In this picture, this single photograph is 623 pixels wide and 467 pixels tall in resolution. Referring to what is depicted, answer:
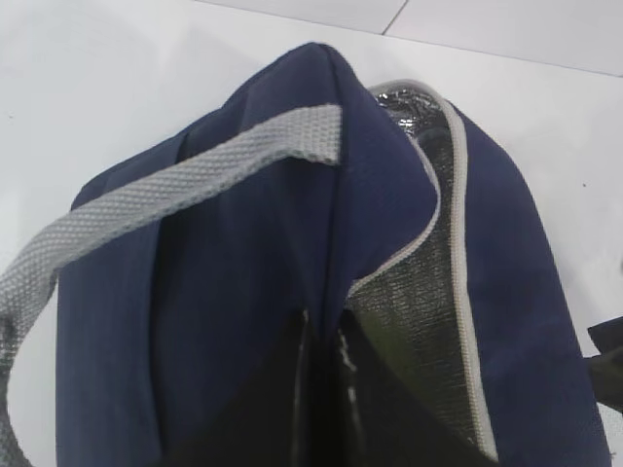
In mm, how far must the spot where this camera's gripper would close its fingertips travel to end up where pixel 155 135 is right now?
308

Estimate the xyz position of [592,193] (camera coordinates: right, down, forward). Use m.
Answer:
(0.336, -0.029, 0.579)

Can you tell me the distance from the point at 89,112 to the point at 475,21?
1.342 feet

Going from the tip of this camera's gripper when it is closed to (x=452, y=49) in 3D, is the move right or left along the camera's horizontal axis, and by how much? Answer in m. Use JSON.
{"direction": "right", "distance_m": 0.165}

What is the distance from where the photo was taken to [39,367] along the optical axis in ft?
0.962

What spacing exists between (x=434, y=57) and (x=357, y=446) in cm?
55.3

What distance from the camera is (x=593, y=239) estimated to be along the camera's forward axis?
548 mm

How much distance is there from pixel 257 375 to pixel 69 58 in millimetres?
377

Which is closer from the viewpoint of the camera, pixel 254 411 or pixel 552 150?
pixel 254 411

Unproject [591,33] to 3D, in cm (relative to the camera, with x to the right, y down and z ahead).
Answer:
(33.7, -22.2, 58.2)

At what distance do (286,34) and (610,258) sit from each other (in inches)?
17.17

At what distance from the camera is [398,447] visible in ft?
0.212

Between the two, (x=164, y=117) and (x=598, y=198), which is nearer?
(x=164, y=117)

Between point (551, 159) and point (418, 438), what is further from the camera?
point (551, 159)

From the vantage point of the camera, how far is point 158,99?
0.397 metres

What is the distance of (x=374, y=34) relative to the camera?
53.0 cm

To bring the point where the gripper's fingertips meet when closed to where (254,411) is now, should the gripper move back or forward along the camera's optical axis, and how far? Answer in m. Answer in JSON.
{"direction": "back", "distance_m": 0.046}

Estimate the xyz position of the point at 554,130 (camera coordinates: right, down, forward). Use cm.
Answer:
(29.9, -10.7, 59.4)

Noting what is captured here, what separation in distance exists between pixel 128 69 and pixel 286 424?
388 millimetres

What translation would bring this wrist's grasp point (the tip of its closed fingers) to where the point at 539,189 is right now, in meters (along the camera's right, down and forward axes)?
(0.255, -0.064, 0.423)

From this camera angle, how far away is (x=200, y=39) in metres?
0.437

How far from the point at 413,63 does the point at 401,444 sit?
525 mm

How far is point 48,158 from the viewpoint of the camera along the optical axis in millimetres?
343

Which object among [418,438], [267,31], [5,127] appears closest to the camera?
[418,438]

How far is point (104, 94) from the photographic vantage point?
379 mm

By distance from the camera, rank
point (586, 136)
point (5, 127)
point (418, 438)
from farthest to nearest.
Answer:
point (586, 136)
point (5, 127)
point (418, 438)

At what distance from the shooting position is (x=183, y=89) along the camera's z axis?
411 mm
